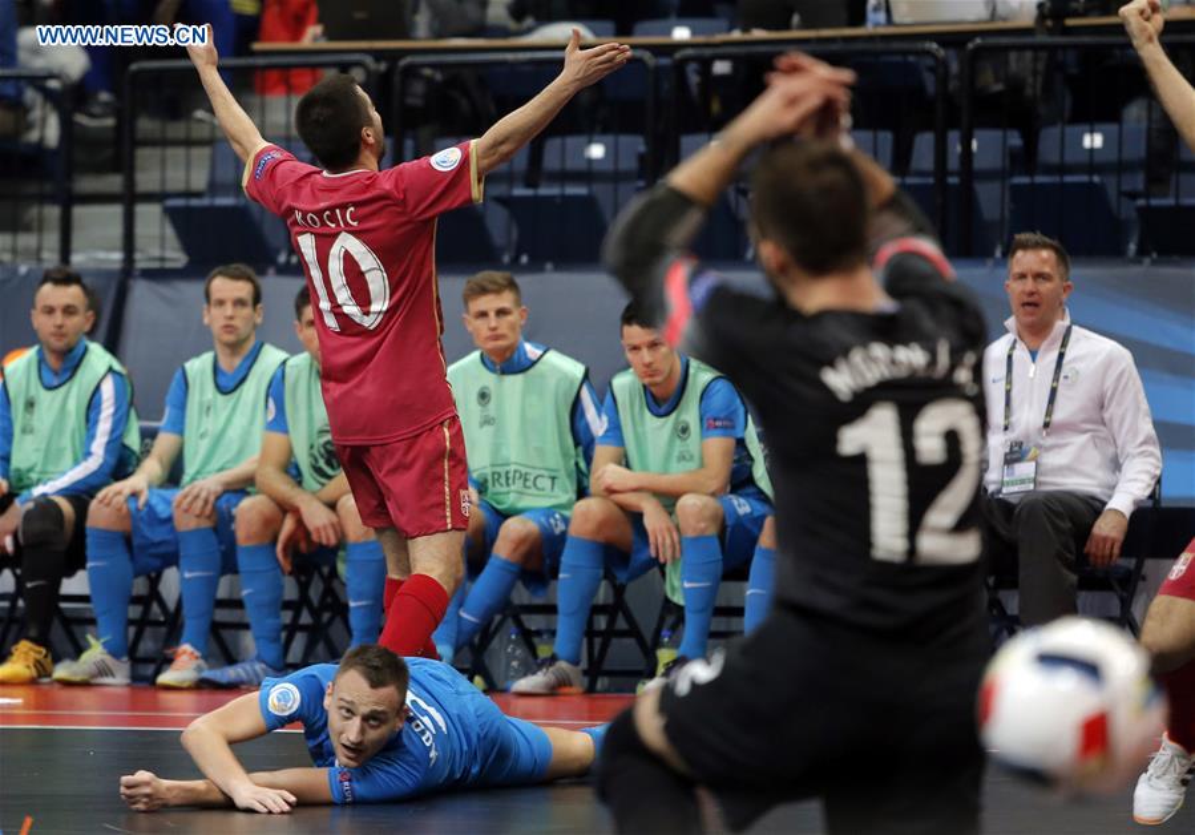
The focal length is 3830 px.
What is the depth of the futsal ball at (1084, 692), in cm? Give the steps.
Edges: (978, 703), (1166, 703)
Actual size ≈ 26.8 cm
Size in the image = 1166 - 978 = 188 px
Distance from the camera = focal length × actual size / size in the image = 3830 × 26.8 / 188 = 546.0 cm
